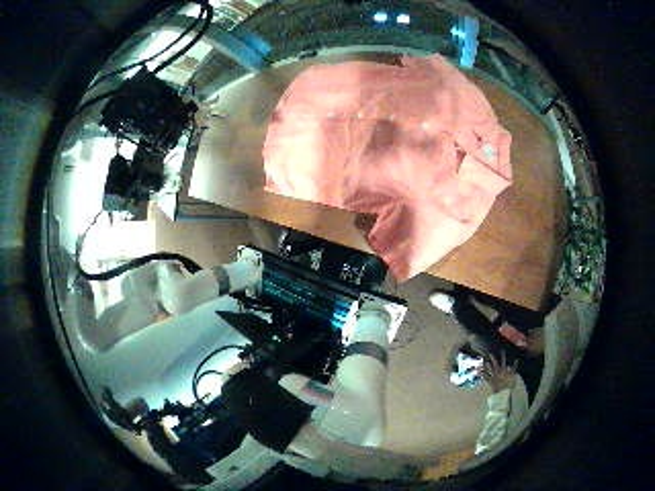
In the real scene, the desk at (236, 164) and the shirt at (389, 144) are separated by 49.0 cm, point to point.
The distance from the camera to the shirt at (389, 144) is 28.1 cm.
The depth gap between the point at (455, 264) and the farther desk at (236, 164) is 21.3 cm.
Measured point to point, the point at (203, 283) and the point at (455, 264) are 61.1 cm apart.
The point at (346, 271) is at a depth of 45.7 cm.
